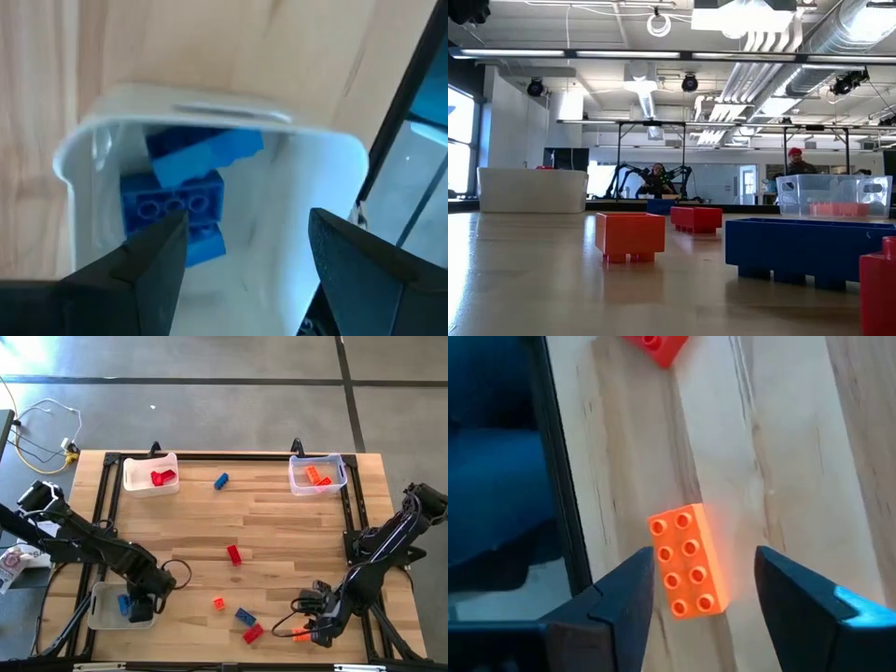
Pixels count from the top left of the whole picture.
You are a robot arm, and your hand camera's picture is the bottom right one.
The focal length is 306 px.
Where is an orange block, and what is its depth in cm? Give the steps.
Position in the image: (688, 562)
Edges: (673, 509), (703, 615)
Size in pixels = √((703 − 673)² + (615 − 509)²) = 110 px
Real size ≈ 6.5 cm
Distance from the camera = focal length × real size ÷ size in pixels = 306 × 6.5 ÷ 110 = 18.1 cm
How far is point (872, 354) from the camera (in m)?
0.159
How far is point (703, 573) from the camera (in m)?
0.176
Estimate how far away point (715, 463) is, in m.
0.191
